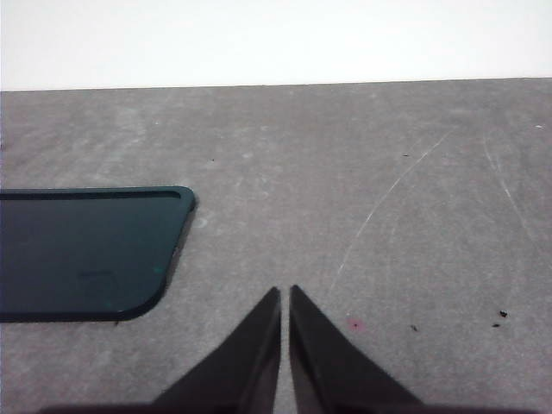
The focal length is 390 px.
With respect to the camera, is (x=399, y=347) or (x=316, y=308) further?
(x=399, y=347)

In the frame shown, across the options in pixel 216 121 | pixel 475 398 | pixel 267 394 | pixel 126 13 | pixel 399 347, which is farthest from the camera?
pixel 126 13

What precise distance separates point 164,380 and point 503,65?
71.8cm

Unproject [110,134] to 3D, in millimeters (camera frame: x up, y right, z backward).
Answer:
(97, -232, -527)

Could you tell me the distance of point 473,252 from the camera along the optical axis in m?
0.310

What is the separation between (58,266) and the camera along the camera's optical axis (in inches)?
11.97

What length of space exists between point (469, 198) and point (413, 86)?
35.9cm

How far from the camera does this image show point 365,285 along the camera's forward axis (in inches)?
11.12

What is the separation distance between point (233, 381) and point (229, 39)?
0.660 metres

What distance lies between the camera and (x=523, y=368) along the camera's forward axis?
22.4 cm

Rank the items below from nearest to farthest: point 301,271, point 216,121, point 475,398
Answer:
point 475,398, point 301,271, point 216,121

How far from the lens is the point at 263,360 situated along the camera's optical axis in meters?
0.084

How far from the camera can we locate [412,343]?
240 millimetres

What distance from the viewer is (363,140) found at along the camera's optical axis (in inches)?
19.46

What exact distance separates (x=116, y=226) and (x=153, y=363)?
15.2cm

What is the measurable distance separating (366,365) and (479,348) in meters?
0.197

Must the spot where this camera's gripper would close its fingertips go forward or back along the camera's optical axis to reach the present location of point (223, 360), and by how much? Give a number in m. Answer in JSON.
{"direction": "back", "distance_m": 0.043}

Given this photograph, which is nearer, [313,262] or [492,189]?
[313,262]

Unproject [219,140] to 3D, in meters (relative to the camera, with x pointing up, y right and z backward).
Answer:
(0.085, -0.082, -0.505)

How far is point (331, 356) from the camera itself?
0.264 feet

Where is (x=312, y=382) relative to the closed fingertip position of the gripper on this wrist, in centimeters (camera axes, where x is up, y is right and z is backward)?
(-0.7, 0.5, 4.3)

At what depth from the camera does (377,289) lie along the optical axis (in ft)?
0.915

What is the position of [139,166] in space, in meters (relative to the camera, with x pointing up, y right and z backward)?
(0.046, -0.165, -0.449)

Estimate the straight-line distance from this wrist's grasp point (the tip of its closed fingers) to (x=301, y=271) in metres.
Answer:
0.175

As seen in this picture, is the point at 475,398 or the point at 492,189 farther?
the point at 492,189

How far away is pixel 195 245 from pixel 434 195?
233 mm

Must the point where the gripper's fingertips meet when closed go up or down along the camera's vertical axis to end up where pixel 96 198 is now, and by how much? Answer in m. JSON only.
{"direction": "up", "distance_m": 0.036}
